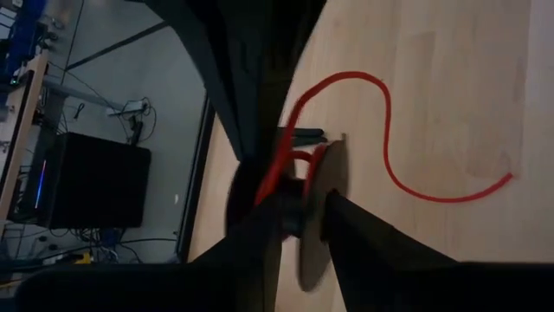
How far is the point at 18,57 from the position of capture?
329.9cm

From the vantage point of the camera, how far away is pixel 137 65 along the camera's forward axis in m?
2.569

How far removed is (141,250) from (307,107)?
78.60 inches

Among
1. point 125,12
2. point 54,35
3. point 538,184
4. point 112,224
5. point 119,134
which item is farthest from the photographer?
point 54,35

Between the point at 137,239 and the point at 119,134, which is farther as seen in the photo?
the point at 119,134

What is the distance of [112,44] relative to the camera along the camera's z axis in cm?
301.2

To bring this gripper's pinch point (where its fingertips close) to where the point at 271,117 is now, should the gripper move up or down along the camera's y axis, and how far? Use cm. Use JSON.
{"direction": "up", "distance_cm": 3.5}

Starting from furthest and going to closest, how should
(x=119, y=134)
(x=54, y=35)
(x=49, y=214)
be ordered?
(x=54, y=35)
(x=119, y=134)
(x=49, y=214)

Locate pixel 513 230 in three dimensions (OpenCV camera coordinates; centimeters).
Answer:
(22.2, 6.8, 26.2)

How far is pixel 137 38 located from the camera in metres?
2.688

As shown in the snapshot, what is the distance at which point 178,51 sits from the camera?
7.161 feet

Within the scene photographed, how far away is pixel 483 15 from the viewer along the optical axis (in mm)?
311

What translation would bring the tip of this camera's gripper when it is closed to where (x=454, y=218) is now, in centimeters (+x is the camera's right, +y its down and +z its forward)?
(17.4, 4.4, 18.2)

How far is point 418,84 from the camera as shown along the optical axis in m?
0.339

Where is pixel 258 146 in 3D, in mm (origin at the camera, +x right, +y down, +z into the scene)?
(-8, -4, 107)

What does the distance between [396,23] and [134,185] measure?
207.2cm

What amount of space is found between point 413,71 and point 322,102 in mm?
126

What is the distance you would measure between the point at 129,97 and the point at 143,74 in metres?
0.260

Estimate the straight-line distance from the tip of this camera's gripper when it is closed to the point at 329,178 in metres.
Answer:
0.015

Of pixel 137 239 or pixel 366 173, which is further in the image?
pixel 137 239

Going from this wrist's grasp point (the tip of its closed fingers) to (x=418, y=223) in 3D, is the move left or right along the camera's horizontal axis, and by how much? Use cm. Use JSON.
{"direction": "right", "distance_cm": 14.5}

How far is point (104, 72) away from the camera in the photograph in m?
3.007

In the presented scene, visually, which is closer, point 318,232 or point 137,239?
point 318,232

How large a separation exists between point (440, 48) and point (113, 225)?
6.931 feet

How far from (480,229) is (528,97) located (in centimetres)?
13.8

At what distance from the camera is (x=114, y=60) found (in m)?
2.895

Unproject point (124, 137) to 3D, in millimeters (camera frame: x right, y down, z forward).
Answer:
(-1355, -185, 2444)
